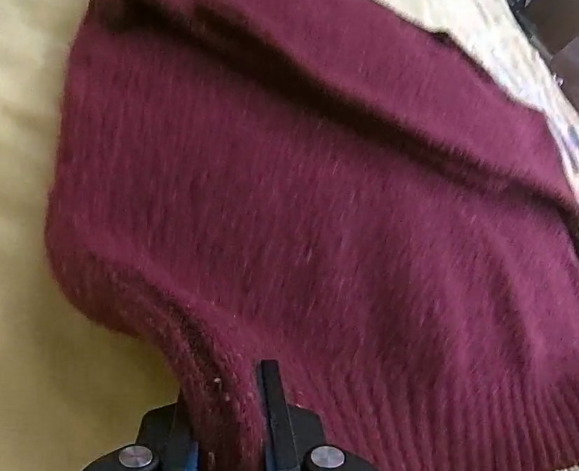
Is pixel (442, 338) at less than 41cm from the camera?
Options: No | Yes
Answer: Yes
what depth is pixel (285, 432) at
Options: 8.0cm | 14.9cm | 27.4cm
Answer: 8.0cm
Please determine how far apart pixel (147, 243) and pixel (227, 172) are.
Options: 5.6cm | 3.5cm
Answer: 5.6cm
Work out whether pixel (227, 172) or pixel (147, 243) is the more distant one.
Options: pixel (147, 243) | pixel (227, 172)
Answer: pixel (227, 172)
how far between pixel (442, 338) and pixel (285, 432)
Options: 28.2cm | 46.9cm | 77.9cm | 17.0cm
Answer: 17.0cm
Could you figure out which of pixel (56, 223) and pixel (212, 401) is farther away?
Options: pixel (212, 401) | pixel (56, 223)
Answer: pixel (56, 223)
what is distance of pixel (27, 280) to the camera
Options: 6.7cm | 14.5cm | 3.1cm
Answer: 14.5cm
